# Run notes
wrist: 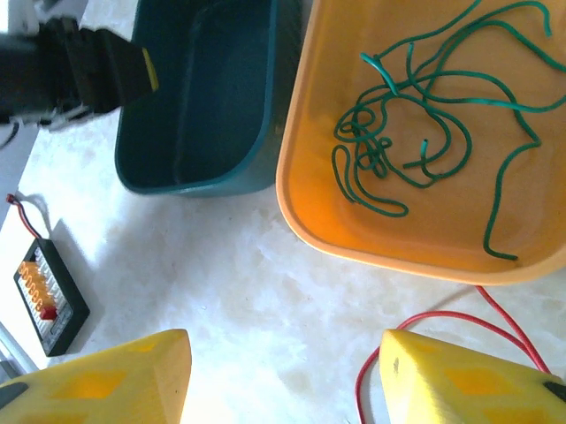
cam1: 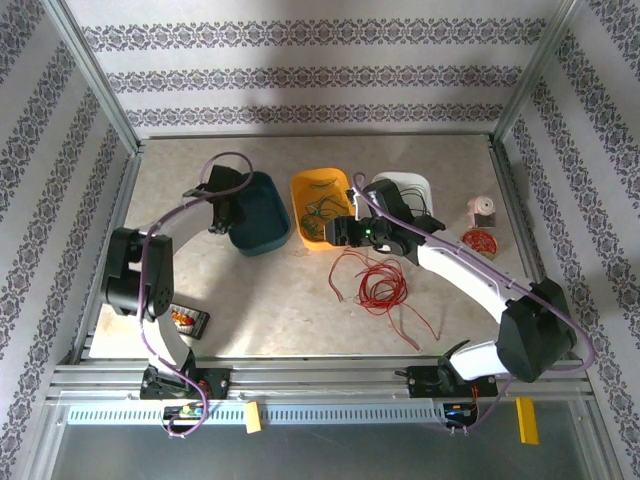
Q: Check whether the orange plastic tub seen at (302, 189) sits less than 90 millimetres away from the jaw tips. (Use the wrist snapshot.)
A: Nope.
